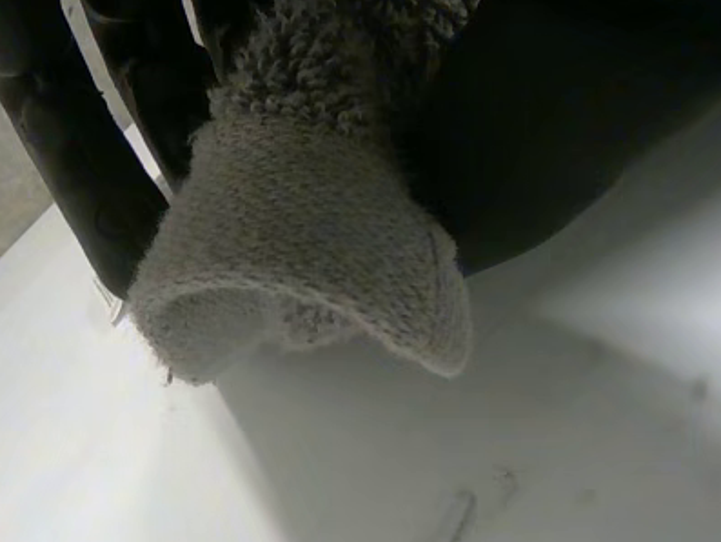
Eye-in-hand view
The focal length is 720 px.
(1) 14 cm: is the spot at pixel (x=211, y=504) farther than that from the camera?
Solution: Yes
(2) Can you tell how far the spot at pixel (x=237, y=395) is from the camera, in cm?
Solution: 22.8 cm or so.
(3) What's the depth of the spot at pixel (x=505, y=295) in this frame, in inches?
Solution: 7.0 in or so.
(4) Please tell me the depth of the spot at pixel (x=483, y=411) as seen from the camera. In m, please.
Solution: Around 0.159 m.
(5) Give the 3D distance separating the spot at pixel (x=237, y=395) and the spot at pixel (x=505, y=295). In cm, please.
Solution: They're about 9.7 cm apart.
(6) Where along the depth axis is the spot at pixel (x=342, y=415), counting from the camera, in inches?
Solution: Roughly 7.5 in.
